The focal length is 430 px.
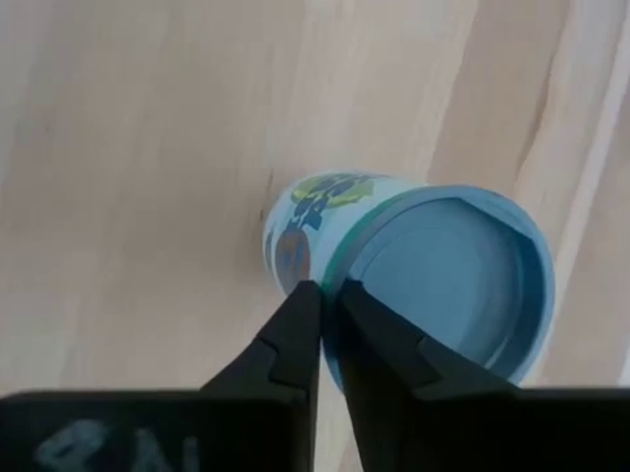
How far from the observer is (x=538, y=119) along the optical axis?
22.9cm

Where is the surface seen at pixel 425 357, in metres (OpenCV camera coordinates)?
(0.017, 0.019, 0.068)

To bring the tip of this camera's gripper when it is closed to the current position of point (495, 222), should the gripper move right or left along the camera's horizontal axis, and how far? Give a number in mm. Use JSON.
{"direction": "right", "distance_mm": 48}

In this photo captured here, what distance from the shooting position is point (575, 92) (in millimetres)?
233

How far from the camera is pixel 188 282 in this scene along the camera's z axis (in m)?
0.195

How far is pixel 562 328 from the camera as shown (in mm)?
236

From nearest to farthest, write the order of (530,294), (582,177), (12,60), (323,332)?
(323,332) → (530,294) → (12,60) → (582,177)

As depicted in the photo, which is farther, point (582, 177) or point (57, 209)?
point (582, 177)

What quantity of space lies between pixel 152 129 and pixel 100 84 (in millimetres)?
30

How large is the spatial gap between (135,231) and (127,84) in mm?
67

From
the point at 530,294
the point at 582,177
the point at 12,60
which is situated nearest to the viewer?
the point at 530,294

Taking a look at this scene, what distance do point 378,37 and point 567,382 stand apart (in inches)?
8.13

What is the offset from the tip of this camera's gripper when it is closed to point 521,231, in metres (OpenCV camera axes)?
(0.053, -0.019, 0.007)

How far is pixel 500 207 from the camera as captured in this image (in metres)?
0.114

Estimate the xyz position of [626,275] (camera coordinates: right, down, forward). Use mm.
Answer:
(169, 22, 243)

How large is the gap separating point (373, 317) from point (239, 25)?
16.7 cm

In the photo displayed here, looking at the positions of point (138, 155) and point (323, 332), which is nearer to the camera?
point (323, 332)

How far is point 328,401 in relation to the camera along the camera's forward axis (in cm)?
21.0

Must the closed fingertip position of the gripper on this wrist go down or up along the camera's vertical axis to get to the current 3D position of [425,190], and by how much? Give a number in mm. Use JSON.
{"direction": "up", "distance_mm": 29}

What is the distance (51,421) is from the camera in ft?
0.106

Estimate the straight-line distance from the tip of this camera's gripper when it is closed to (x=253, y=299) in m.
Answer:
0.097

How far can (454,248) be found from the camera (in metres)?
0.123

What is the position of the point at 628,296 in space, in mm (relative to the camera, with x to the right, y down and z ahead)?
(170, 33, 243)

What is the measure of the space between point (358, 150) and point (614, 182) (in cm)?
14.4

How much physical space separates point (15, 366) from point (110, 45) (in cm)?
15.1

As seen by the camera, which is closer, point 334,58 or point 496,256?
point 496,256

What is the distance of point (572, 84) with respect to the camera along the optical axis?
0.764 feet
